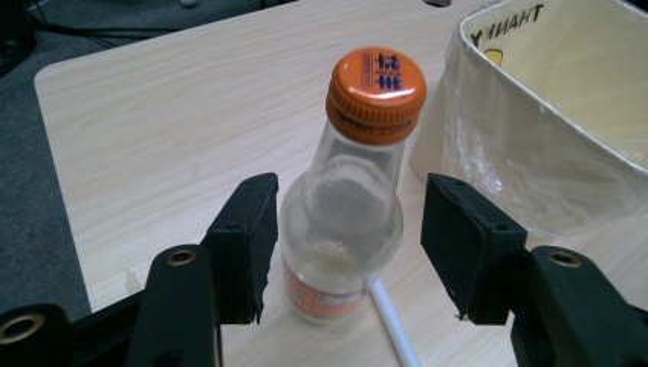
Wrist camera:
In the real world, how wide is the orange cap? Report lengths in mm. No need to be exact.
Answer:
28 mm
